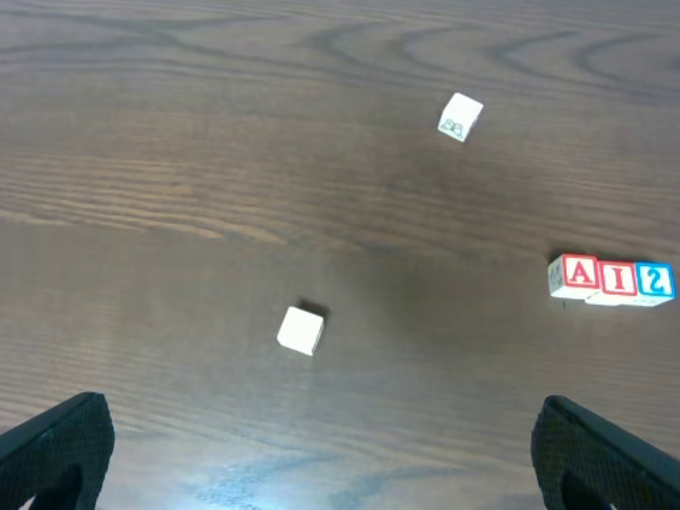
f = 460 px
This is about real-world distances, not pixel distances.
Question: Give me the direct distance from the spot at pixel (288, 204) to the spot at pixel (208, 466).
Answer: 24.6 cm

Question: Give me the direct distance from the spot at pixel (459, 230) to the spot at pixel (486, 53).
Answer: 22.1 cm

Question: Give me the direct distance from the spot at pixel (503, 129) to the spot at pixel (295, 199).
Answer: 22.8 cm

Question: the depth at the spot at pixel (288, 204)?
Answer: 45.6 cm

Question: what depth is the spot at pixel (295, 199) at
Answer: 45.8 cm

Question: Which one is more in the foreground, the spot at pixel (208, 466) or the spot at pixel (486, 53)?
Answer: the spot at pixel (208, 466)

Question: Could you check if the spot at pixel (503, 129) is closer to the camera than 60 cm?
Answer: yes

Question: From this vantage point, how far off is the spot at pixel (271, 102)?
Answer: 50.0 cm

